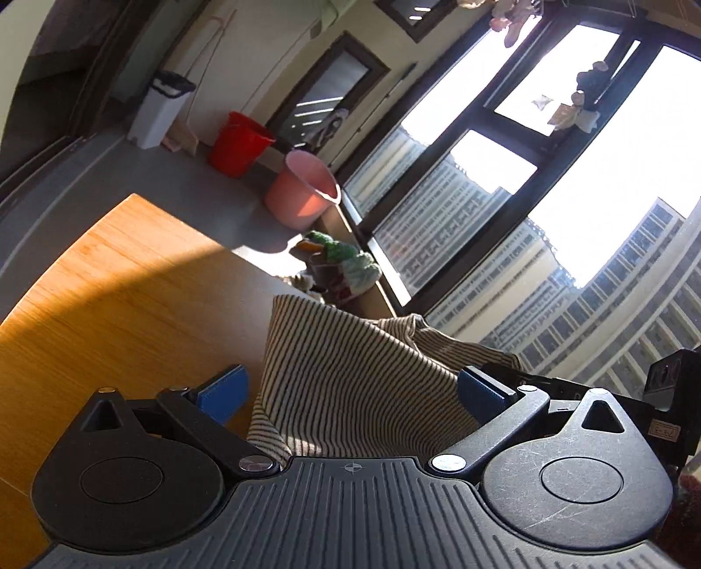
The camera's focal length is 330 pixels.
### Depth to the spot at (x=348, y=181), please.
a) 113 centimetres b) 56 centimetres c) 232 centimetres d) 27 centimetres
c)

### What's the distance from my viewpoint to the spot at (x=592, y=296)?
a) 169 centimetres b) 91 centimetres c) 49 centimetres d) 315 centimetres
b)

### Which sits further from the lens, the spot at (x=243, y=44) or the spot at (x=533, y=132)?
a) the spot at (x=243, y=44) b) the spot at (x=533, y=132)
a)

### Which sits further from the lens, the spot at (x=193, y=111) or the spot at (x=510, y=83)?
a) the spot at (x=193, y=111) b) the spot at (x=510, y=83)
a)

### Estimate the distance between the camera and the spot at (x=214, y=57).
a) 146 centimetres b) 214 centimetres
a)

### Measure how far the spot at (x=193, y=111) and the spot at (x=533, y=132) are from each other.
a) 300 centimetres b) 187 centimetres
b)

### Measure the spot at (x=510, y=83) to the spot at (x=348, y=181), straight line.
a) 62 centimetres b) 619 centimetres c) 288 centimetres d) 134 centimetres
d)

